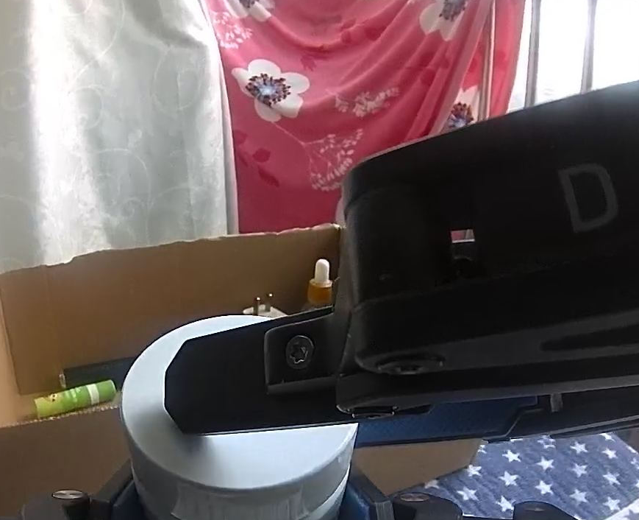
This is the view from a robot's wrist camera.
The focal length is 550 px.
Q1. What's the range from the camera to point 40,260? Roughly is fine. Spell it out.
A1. Thirty-eight inches.

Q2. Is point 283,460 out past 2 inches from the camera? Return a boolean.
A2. True

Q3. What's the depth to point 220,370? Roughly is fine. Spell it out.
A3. Four inches.

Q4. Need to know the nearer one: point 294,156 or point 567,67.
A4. Point 567,67.

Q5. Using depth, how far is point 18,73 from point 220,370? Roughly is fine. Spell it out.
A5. Thirty-seven inches.

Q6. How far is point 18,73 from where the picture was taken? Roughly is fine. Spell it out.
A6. Thirty-two inches.

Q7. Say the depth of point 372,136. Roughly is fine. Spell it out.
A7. Fifty-nine inches.

